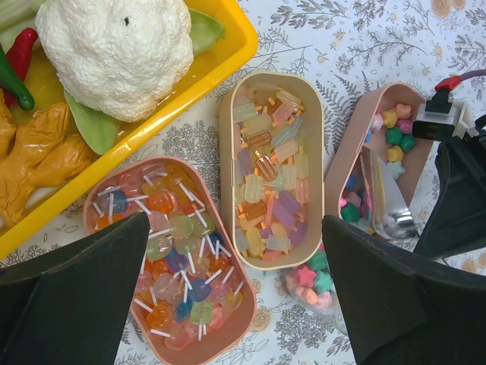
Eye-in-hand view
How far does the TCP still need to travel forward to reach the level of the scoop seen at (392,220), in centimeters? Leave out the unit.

8.4

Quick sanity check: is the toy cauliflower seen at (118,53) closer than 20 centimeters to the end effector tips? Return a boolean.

true

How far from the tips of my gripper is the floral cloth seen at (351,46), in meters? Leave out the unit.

0.322

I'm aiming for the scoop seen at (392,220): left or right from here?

right

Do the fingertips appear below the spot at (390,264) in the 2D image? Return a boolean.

false

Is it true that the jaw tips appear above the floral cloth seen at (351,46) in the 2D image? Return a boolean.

false

